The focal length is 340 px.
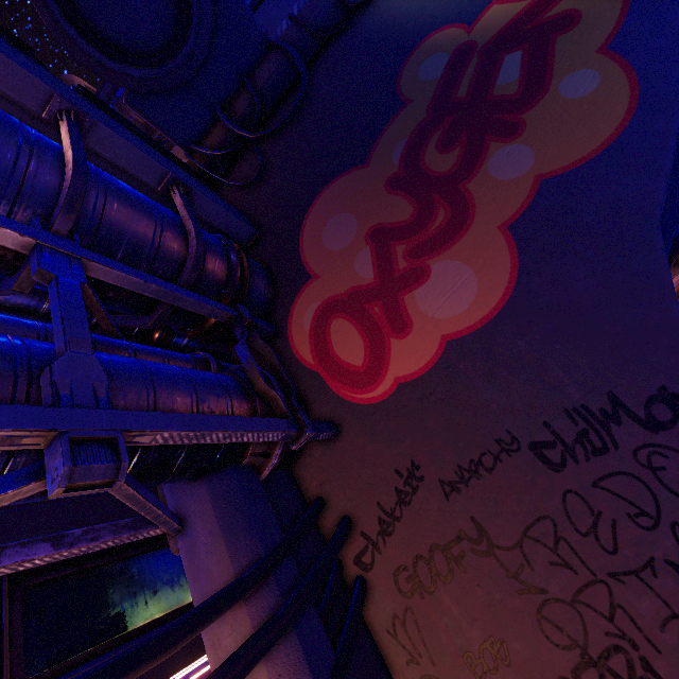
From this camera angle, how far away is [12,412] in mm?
2023

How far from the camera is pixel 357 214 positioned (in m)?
5.93

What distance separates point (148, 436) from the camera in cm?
268

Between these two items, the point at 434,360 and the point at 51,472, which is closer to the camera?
the point at 51,472

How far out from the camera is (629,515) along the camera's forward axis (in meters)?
3.33

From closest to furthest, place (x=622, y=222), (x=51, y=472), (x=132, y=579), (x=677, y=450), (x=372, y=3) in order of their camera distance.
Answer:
1. (x=51, y=472)
2. (x=677, y=450)
3. (x=622, y=222)
4. (x=132, y=579)
5. (x=372, y=3)

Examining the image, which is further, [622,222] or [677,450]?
[622,222]

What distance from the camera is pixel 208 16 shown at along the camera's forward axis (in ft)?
18.5

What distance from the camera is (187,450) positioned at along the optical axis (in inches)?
141

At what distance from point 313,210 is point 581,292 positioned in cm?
460

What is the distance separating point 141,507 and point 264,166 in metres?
7.05

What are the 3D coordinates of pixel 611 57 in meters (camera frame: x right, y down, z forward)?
(3.53, -3.65, 4.40)

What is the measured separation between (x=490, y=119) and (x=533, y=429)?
447cm

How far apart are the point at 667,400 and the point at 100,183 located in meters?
6.65

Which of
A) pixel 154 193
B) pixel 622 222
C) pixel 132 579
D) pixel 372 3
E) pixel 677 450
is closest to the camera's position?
pixel 677 450

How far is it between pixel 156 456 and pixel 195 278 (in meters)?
2.53

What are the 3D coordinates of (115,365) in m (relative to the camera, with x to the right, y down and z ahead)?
(-2.12, 0.25, 3.21)

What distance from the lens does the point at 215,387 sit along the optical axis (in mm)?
4105

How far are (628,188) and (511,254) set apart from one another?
1379mm

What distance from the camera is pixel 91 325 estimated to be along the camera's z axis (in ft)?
18.4

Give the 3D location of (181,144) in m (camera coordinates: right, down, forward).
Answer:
(-3.89, -4.81, 8.39)

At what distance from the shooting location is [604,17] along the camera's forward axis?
15.0 ft

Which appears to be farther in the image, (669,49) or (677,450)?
(669,49)
